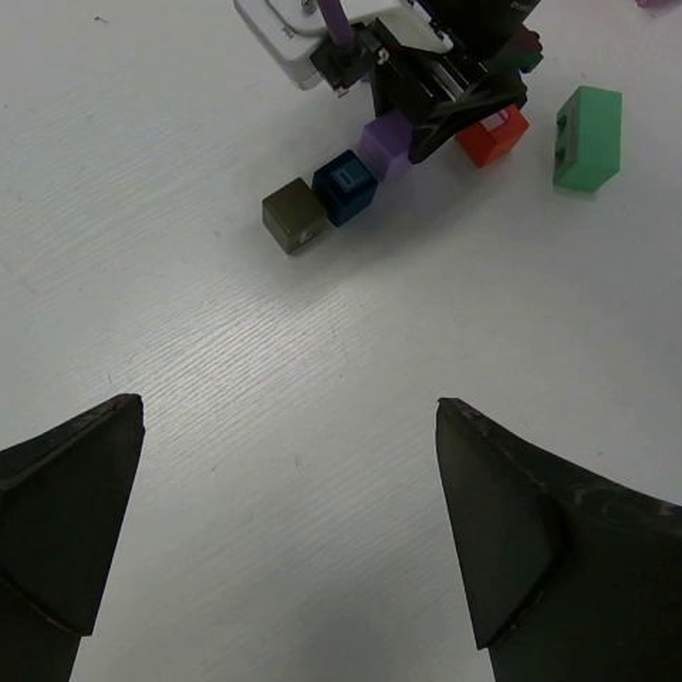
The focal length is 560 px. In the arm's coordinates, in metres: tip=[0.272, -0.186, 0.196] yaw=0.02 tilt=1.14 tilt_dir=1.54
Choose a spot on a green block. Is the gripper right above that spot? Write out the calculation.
Green block: at (590, 120)
Where the gripper would land: (266, 452)
Error right in the image ≈ 0.205 m
Error up in the image ≈ 0.212 m
Image right, in the arm's axes = (cos(yaw), sin(yaw)) = (cos(0.02), sin(0.02)) = (1.000, 0.020)
Image up, in the arm's axes = (-sin(yaw), cos(yaw)) = (-0.020, 1.000)
Move = error right × image right + error up × image up = 0.205 × (1.000, 0.020) + 0.212 × (-0.020, 1.000) = (0.201, 0.216) m
New position = tip + move = (0.272, -0.186) + (0.201, 0.216) = (0.473, 0.030) m
Length of the move = √(0.201² + 0.216²) = 0.295 m
Lined up (within 0.02 m)? 0.295 ≥ 0.02, so no
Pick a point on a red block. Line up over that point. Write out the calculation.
Red block: at (492, 138)
Where the gripper would land: (266, 452)
Error right in the image ≈ 0.138 m
Error up in the image ≈ 0.193 m
Image right, in the arm's axes = (cos(yaw), sin(yaw)) = (cos(0.02), sin(0.02)) = (1.000, 0.020)
Image up, in the arm's axes = (-sin(yaw), cos(yaw)) = (-0.020, 1.000)
Move = error right × image right + error up × image up = 0.138 × (1.000, 0.020) + 0.193 × (-0.020, 1.000) = (0.134, 0.196) m
New position = tip + move = (0.272, -0.186) + (0.134, 0.196) = (0.406, 0.010) m
Length of the move = √(0.134² + 0.196²) = 0.237 m
Lined up before the move (within 0.02 m)? 0.237 ≥ 0.02, so no
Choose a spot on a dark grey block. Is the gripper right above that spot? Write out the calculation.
Dark grey block: at (293, 209)
Where the gripper would land: (266, 452)
Error right in the image ≈ 0.013 m
Error up in the image ≈ 0.140 m
Image right, in the arm's axes = (cos(yaw), sin(yaw)) = (cos(0.02), sin(0.02)) = (1.000, 0.020)
Image up, in the arm's axes = (-sin(yaw), cos(yaw)) = (-0.020, 1.000)
Move = error right × image right + error up × image up = 0.013 × (1.000, 0.020) + 0.140 × (-0.020, 1.000) = (0.010, 0.140) m
New position = tip + move = (0.272, -0.186) + (0.010, 0.140) = (0.282, -0.046) m
Length of the move = √(0.010² + 0.140²) = 0.140 m
Lined up (within 0.02 m)? 0.140 ≥ 0.02, so no
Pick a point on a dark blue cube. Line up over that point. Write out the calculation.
Dark blue cube: at (343, 185)
Where the gripper would land: (266, 452)
Error right in the image ≈ 0.042 m
Error up in the image ≈ 0.156 m
Image right, in the arm's axes = (cos(yaw), sin(yaw)) = (cos(0.02), sin(0.02)) = (1.000, 0.020)
Image up, in the arm's axes = (-sin(yaw), cos(yaw)) = (-0.020, 1.000)
Move = error right × image right + error up × image up = 0.042 × (1.000, 0.020) + 0.156 × (-0.020, 1.000) = (0.039, 0.157) m
New position = tip + move = (0.272, -0.186) + (0.039, 0.157) = (0.311, -0.029) m
Length of the move = √(0.039² + 0.157²) = 0.162 m
Lined up before the move (within 0.02 m)? 0.162 ≥ 0.02, so no
